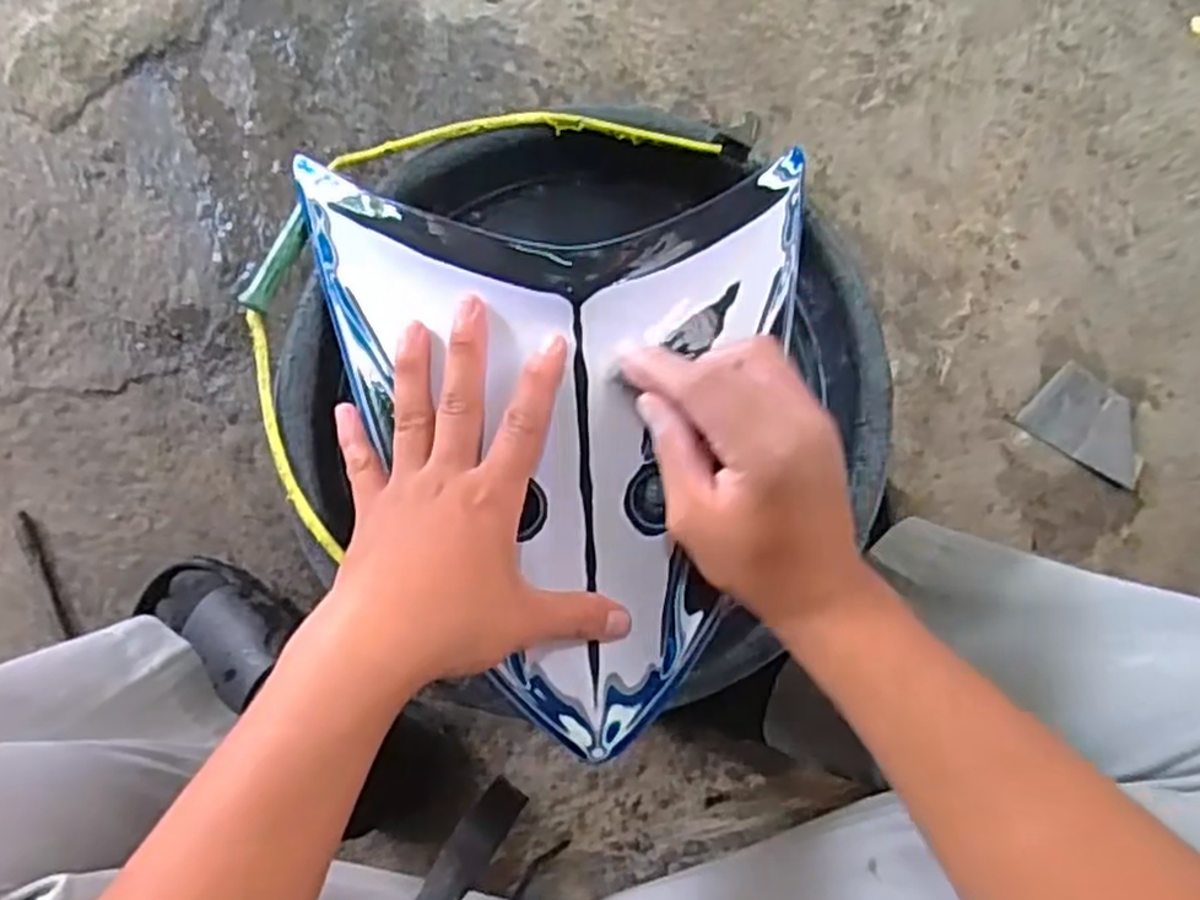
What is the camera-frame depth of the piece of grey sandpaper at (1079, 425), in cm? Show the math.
Opposite edges: (1021, 408), (1136, 487)
Actual span across the line of sight ≈ 11.9 cm
Span in the image = √((1136 − 1021)² + (487 − 408)²) = 140 px
Focal length ≈ 840 px
Distance from the camera = focal length × actual span ÷ span in the image = 840 × 11.9 ÷ 140 = 71.4 cm
